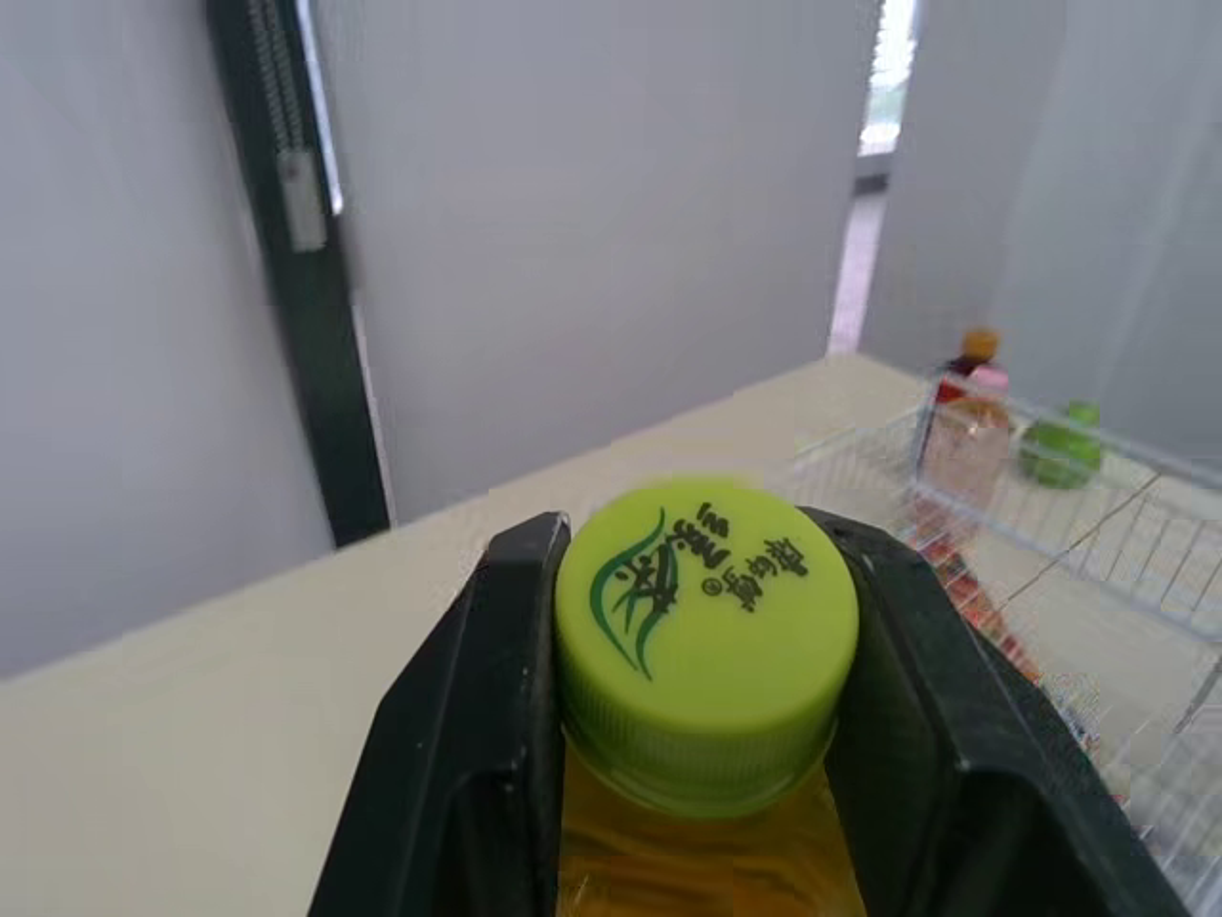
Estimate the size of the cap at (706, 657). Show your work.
Actual size ≈ 3.5 cm
Edge pixels: (706, 478), (706, 816)
Size in pixels = 816 − 478 = 338 px
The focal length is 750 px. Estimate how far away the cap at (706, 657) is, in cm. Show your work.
Distance = focal length × actual size ÷ size in pixels = 750 × 3.5 ÷ 338 = 7.8 cm
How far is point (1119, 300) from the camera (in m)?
0.912
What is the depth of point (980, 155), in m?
0.905
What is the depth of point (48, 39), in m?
0.505
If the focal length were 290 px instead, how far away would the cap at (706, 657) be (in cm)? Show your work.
Distance = focal length × actual size ÷ size in pixels = 290 × 3.5 ÷ 338 = 3.0 cm
